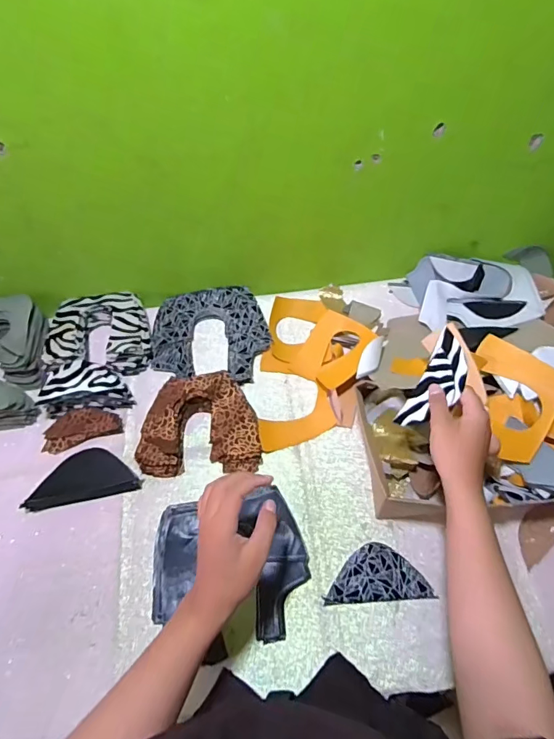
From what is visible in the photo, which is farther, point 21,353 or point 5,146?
point 21,353

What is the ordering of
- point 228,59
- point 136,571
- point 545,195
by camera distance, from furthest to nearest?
1. point 545,195
2. point 136,571
3. point 228,59

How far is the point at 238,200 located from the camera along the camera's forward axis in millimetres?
676

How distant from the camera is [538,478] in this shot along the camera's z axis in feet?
1.89

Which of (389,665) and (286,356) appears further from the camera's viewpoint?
(286,356)

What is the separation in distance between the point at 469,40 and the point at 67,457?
772 mm

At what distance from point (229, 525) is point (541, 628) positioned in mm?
440

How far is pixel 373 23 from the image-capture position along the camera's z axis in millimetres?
472

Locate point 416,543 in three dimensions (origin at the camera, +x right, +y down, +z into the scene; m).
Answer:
(0.191, 0.233, 0.635)

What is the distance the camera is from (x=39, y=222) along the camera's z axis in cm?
67.4

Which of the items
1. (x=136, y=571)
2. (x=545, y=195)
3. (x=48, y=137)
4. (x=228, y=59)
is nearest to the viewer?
(x=228, y=59)

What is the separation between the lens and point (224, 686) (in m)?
0.56

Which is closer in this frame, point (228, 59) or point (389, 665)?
point (228, 59)

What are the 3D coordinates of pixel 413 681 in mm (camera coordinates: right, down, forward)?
(164, 369, 571)

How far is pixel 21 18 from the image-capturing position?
449 millimetres

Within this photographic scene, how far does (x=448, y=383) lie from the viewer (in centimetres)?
51.0

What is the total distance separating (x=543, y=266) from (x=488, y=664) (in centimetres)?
71.1

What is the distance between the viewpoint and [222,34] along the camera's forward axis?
47.7 cm

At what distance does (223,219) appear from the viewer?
0.71 metres

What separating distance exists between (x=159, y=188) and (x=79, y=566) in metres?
0.53

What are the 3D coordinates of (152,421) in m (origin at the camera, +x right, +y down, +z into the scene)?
(-0.185, 0.076, 0.710)

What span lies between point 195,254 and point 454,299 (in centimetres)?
45.6

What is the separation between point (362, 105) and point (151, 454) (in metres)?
0.56
